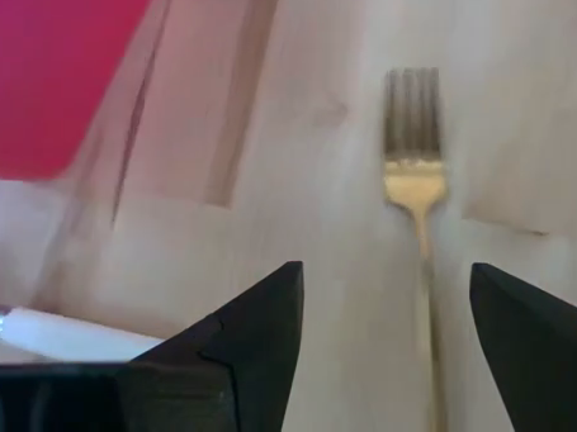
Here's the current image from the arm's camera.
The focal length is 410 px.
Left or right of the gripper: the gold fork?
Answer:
Right
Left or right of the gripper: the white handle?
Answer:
Left
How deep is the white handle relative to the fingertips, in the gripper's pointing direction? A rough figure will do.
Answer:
1 inch
